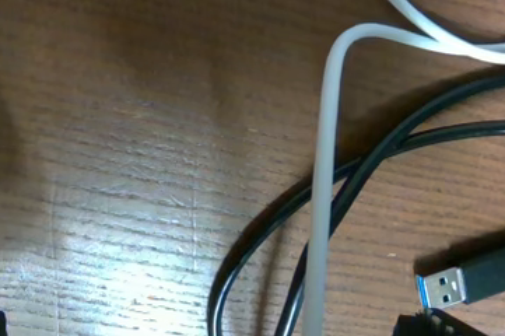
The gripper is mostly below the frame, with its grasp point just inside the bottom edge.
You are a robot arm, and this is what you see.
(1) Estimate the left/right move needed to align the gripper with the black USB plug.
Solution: That's 0.096 meters to the right.
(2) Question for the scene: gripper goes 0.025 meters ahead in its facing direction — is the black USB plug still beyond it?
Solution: yes
